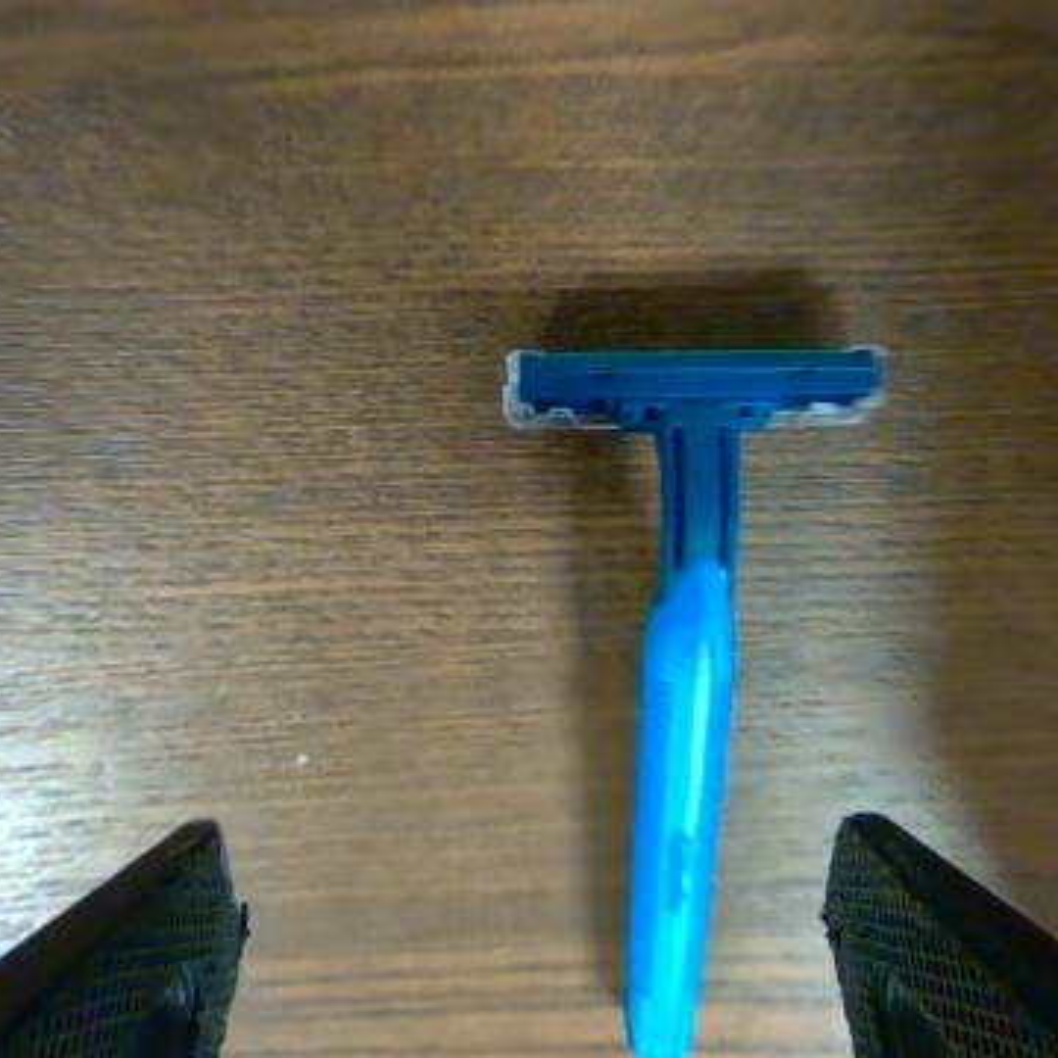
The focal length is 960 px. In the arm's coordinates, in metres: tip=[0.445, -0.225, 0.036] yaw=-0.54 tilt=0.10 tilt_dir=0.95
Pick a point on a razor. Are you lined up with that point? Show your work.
Razor: at (686, 706)
Spot straight below the gripper: (533, 670)
Offset right in the image ~ 0.019 m
Offset up in the image ~ 0.004 m
Image right, in the arm's axes = (cos(yaw), sin(yaw)) = (cos(-0.54), sin(-0.54)) = (0.858, -0.514)
Image up, in the arm's axes = (-sin(yaw), cos(yaw)) = (0.514, 0.858)
Move = offset right * image right + offset up * image up = 0.019 * (0.858, -0.514) + 0.004 * (0.514, 0.858) = (0.018, -0.006) m
New position = tip + move = (0.445, -0.225) + (0.018, -0.006) = (0.463, -0.231) m
Length of the move = sqrt(0.018**2 + (-0.006)**2) = 0.019 m
Lined up (within 0.02 m)? 0.019 < 0.02, so yes
